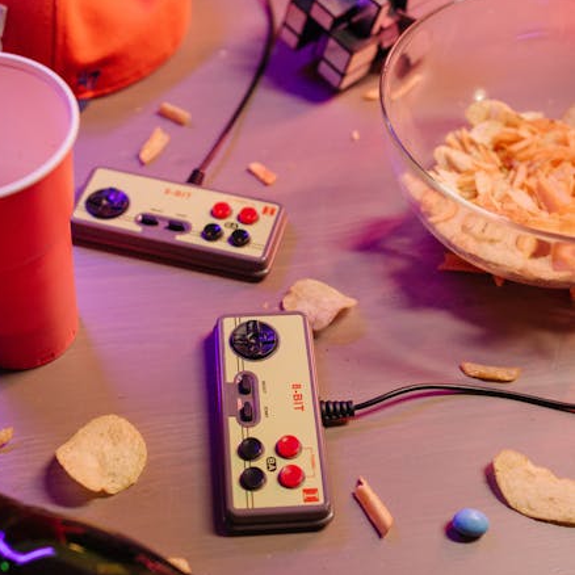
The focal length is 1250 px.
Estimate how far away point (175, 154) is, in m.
0.701
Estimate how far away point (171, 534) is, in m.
0.559
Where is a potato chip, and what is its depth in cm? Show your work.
Location: (104, 454)
Opposite edges: (61, 462), (146, 447)
Apparent size = √((146 - 61)² + (462 - 447)²) = 86 px
Physical size ≈ 4.0 cm
Distance = focal length · physical size / apparent size = 1250 · 4.0 / 86 = 58.1 cm
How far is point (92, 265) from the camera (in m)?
0.652
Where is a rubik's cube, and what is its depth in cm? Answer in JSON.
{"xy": [355, 9], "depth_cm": 70.6}
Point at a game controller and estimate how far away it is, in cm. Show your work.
Location: (268, 427)
Opposite edges: (260, 314), (276, 529)
Apparent size = √((276 - 260)² + (529 - 314)²) = 216 px
Physical size ≈ 9.9 cm
Distance = focal length · physical size / apparent size = 1250 · 9.9 / 216 = 57.3 cm
